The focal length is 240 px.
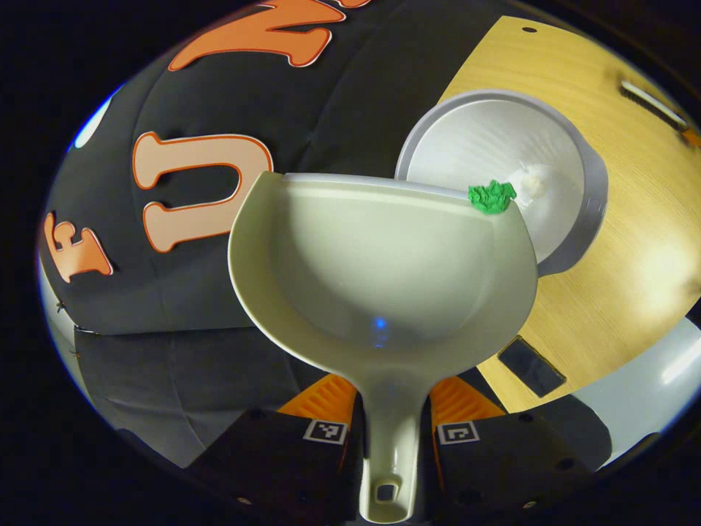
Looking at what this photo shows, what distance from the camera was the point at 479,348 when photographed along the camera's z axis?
0.109m

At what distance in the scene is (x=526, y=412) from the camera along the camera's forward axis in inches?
2.01

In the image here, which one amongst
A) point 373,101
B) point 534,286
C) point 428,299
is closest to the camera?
point 534,286

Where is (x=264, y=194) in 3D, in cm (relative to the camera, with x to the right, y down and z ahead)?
(-6.7, -5.9, 16.4)

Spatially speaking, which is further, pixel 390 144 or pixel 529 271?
pixel 390 144

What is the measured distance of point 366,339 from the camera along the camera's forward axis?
0.479 feet

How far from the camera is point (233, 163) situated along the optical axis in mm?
338

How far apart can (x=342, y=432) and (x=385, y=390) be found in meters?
0.042

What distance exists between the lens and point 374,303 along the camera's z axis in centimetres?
15.7

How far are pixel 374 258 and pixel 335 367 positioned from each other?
0.291ft

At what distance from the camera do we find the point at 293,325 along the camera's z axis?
5.36 inches

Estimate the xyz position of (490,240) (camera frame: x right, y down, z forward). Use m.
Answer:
(0.108, -0.020, 0.158)

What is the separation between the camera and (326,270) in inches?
6.49

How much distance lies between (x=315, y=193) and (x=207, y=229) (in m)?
0.362

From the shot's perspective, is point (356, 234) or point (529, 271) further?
point (356, 234)

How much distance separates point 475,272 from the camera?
0.153m

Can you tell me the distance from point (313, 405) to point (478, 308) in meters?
0.127
